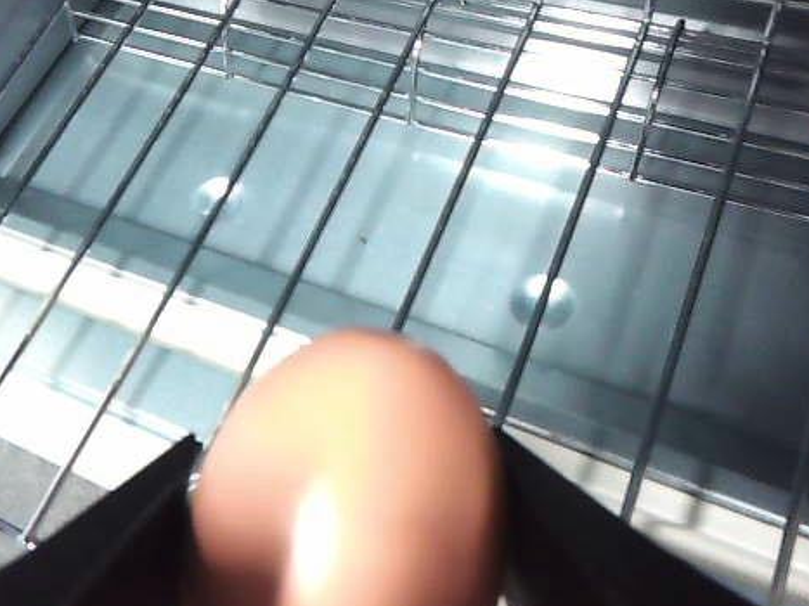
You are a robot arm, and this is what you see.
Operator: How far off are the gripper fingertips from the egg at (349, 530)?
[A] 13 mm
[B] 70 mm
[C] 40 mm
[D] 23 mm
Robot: C
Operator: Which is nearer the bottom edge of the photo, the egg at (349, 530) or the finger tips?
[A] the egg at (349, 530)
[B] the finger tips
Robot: A
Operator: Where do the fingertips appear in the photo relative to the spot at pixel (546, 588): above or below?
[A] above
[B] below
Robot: A
